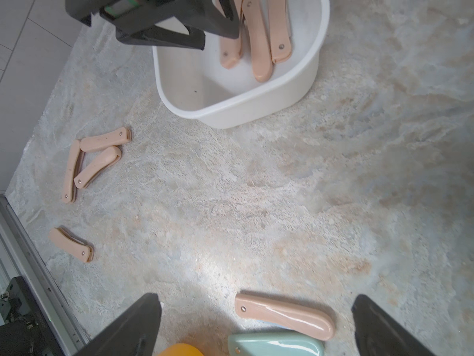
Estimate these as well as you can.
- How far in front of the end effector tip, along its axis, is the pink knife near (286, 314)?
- 0.063 meters.
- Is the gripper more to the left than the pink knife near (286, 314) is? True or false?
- True.
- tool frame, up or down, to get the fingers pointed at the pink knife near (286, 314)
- Down.
